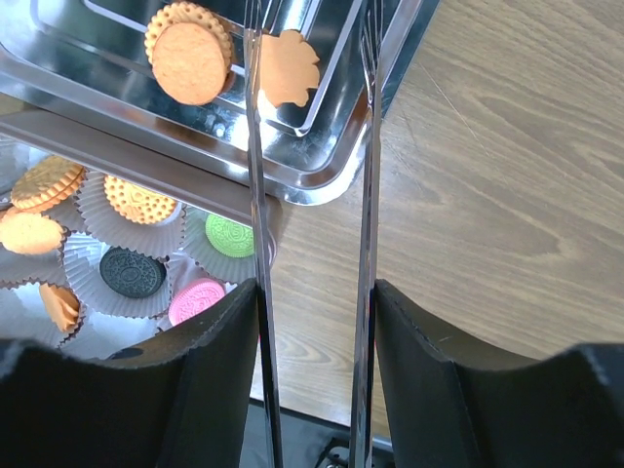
Which side of the orange flower-shaped cookie near column 290, row 68 needs a block so the round orange cookie near column 190, row 58 can't slide sideways into it, left or right, from the camera's view? Answer: left
If you sort the round orange cookie near column 190, row 58 and the orange flower-shaped cookie near column 290, row 68 by negative x ascending, which is at index 0, the orange flower-shaped cookie near column 290, row 68 or the round orange cookie near column 190, row 58? Answer: the orange flower-shaped cookie
